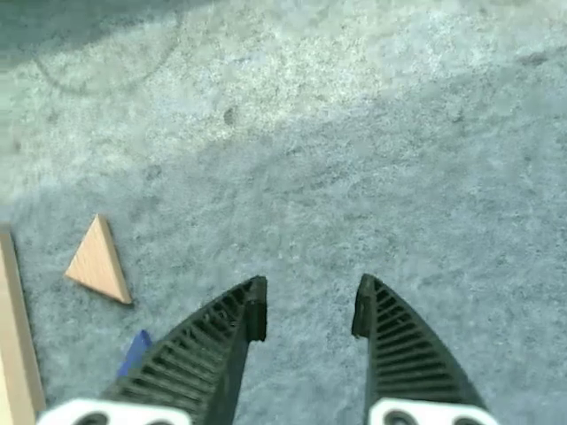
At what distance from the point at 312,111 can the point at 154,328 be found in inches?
5.18

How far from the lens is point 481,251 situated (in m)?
0.180

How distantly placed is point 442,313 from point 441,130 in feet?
0.291

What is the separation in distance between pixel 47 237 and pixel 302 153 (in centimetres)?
13.6

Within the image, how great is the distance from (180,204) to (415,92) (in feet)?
0.435

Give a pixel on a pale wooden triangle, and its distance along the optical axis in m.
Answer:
(97, 261), 0.188 m

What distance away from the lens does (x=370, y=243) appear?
185 mm

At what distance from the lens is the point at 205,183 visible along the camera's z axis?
20.3cm

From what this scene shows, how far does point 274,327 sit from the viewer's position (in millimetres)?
179

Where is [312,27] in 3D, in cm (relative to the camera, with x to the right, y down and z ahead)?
(1.1, -10.5, 22.6)

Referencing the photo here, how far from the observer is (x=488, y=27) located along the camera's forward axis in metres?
0.215

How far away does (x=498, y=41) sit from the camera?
0.693ft

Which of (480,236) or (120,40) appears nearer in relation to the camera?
(480,236)

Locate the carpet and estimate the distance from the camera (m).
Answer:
(355, 134), 0.203 m

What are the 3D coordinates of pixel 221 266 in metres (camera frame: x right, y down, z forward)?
(-0.034, 0.025, 0.189)

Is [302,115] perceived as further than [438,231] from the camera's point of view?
Yes

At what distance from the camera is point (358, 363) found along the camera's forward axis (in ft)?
0.563

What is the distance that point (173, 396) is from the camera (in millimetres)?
79

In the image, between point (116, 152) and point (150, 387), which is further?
point (116, 152)
